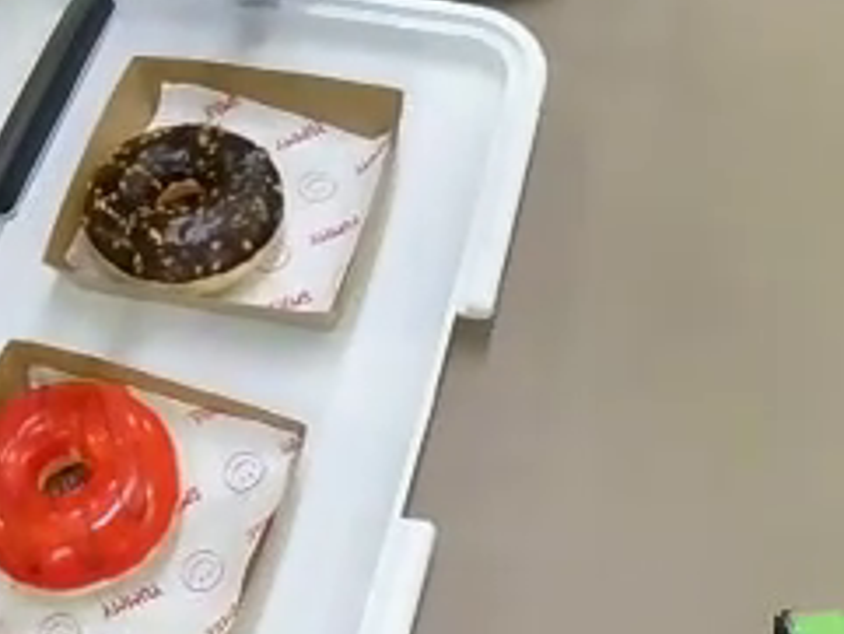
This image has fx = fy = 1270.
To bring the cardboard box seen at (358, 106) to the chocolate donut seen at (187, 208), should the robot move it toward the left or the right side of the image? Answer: Left
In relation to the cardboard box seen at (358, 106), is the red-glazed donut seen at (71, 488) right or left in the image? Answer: Left
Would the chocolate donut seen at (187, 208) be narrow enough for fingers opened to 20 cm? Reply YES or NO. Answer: YES
